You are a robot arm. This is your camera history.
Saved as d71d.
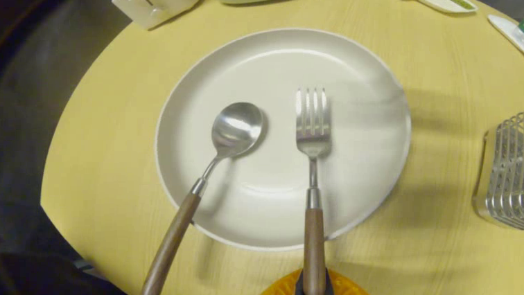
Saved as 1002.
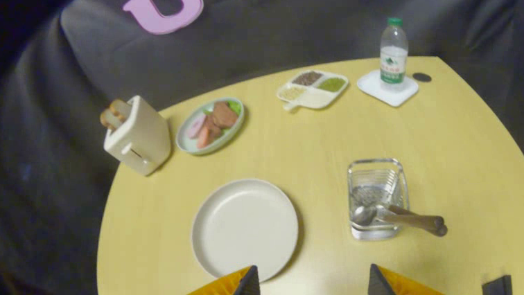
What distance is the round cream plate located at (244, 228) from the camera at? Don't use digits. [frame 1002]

Thirty-eight centimetres

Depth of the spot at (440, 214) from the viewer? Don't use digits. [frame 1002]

Twenty-six centimetres

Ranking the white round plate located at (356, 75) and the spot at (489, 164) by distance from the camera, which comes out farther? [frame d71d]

The white round plate located at (356, 75)

